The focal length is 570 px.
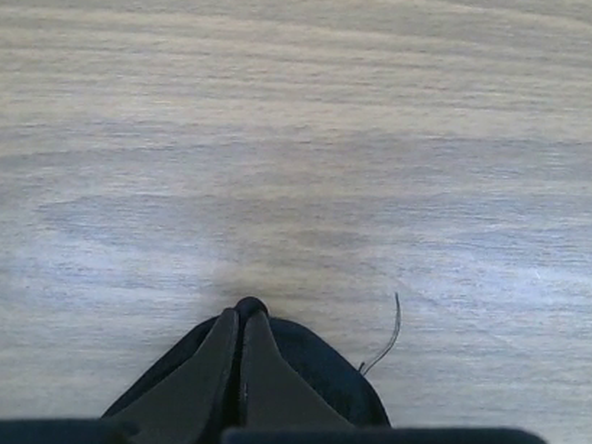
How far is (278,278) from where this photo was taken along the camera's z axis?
156 millimetres

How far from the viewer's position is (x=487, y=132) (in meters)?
0.161

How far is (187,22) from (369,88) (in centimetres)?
5.4

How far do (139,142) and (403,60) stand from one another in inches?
3.00

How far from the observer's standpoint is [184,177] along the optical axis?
0.510 feet

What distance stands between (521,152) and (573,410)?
2.89 inches

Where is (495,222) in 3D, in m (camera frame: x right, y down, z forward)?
(0.055, 0.000, 0.160)

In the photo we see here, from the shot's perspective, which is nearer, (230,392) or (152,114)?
(230,392)

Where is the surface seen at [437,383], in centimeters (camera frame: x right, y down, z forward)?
(3.9, 4.5, 15.7)

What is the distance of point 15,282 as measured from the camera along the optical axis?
15.2cm

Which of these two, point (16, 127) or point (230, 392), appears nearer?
point (230, 392)

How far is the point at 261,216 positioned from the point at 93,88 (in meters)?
0.058

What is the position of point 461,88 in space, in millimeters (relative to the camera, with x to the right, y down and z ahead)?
(45, -37, 161)

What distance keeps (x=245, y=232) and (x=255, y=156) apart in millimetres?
21

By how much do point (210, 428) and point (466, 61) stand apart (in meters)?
0.128

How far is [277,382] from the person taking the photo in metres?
0.093

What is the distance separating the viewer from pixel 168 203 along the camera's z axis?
0.155m

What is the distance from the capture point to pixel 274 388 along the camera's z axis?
0.090 m

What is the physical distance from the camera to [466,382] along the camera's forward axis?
15.7 cm

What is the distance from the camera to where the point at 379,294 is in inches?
6.18

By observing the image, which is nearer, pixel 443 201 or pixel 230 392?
pixel 230 392
